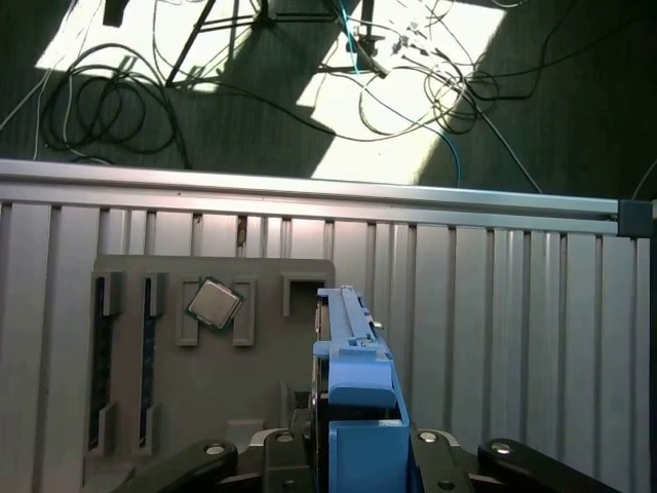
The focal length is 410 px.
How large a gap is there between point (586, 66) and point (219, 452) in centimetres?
167.3

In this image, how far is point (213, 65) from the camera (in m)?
1.202

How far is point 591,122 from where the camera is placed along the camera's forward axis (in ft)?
4.413

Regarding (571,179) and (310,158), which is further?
(571,179)

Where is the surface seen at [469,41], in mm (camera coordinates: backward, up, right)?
(-1303, 681, 457)

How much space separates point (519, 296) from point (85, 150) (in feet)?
3.968

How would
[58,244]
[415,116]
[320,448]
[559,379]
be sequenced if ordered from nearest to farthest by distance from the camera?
[320,448] < [58,244] < [559,379] < [415,116]

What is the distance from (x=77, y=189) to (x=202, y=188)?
10.7cm

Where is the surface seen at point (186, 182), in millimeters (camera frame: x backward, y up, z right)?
(-363, 62, -127)

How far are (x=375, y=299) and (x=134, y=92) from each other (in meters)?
1.120

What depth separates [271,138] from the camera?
4.004 ft

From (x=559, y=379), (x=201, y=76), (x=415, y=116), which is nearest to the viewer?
(x=559, y=379)

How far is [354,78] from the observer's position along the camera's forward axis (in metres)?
1.254

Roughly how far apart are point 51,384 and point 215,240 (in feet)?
0.600

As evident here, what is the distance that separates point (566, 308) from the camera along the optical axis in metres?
0.406

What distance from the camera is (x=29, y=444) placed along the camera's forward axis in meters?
0.337

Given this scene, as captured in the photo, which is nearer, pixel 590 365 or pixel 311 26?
pixel 590 365

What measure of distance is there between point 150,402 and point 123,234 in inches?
5.73

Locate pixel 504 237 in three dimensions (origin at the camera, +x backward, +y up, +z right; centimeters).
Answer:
(-39.9, 1.4, 17.4)

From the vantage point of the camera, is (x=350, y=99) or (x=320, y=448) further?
(x=350, y=99)

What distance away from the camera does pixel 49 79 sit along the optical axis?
1.147m

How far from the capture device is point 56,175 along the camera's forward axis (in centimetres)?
34.9

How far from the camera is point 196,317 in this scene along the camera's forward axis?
342mm
